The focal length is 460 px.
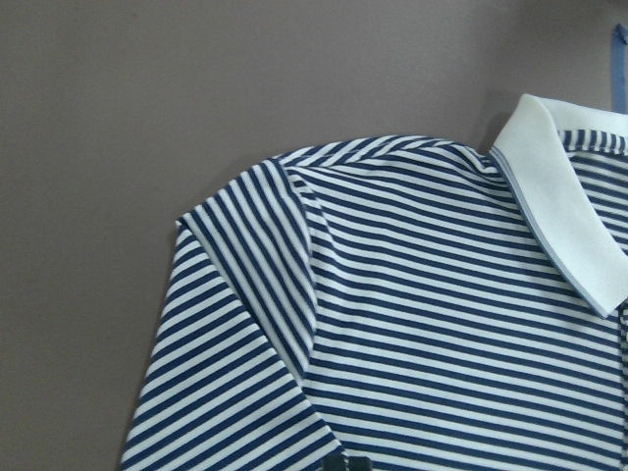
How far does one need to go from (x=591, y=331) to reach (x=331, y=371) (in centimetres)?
13.7

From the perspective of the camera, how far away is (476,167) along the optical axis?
0.771ft

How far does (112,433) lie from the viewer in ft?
0.601

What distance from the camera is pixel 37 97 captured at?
0.207 m

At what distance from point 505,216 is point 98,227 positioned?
0.197 m

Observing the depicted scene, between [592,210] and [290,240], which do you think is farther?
[592,210]

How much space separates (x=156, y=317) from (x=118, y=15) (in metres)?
0.149

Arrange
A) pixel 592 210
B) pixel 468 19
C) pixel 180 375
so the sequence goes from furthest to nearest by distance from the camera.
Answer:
pixel 468 19
pixel 592 210
pixel 180 375

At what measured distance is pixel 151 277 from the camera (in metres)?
0.199

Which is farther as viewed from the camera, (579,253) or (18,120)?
(579,253)

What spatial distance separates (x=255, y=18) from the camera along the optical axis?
0.237m

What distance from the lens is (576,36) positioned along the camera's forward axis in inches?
10.86

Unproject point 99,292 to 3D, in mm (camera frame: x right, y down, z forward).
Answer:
(-91, 23, 194)

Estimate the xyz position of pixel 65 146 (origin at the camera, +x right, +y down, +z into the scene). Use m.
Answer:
(-0.112, -0.041, 0.205)

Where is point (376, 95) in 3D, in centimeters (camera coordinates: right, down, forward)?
(3.3, -7.5, 24.1)

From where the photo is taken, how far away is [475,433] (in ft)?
0.681

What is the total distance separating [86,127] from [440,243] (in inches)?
6.95

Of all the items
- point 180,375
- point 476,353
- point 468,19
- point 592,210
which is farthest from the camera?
point 468,19

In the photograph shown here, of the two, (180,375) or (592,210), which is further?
(592,210)

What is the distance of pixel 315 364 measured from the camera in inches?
7.80

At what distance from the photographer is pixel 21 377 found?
182 mm

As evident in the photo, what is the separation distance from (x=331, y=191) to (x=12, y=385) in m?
0.156

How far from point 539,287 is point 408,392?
8.9 cm
